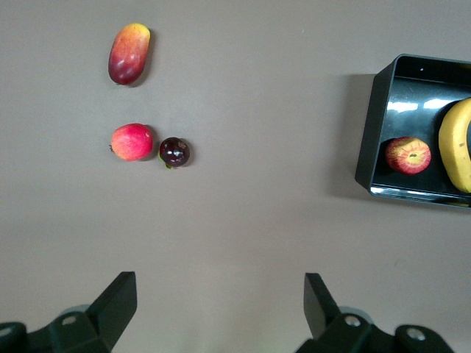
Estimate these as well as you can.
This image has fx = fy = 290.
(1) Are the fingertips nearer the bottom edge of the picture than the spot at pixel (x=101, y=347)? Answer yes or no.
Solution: no
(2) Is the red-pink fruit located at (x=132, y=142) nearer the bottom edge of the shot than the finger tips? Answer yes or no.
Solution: no
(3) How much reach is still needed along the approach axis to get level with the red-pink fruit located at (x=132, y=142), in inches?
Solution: 15.4 inches
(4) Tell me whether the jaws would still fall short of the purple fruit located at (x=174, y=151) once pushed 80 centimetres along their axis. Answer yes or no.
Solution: no
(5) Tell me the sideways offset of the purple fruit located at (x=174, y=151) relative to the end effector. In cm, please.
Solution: 11.6 centimetres left
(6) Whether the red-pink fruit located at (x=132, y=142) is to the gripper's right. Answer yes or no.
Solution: no
